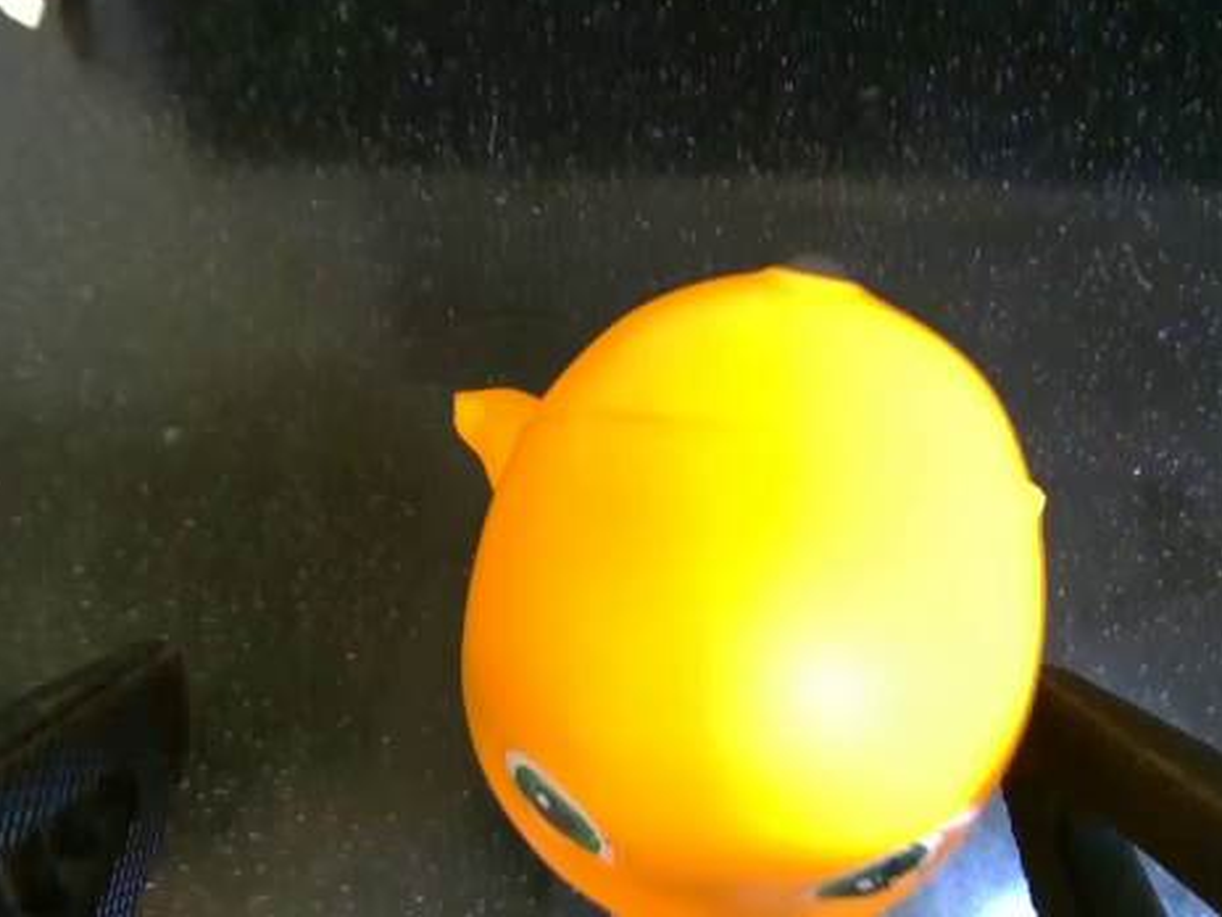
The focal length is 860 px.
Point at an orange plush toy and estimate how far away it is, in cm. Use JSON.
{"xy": [754, 631], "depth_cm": 7.0}
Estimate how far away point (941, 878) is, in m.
0.182
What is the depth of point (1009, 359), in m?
0.208
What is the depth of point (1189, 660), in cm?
18.7
